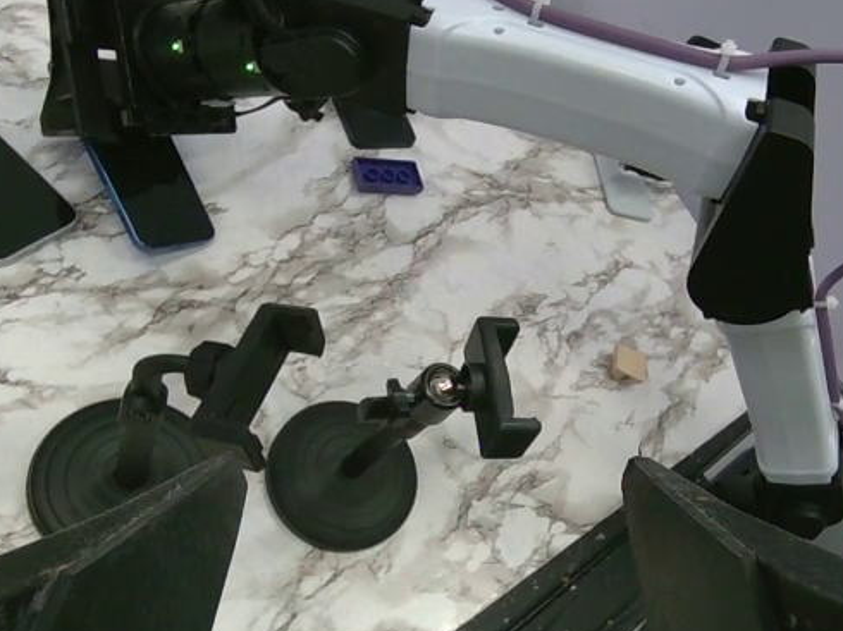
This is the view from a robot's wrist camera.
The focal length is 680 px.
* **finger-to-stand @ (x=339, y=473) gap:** 0.346m.
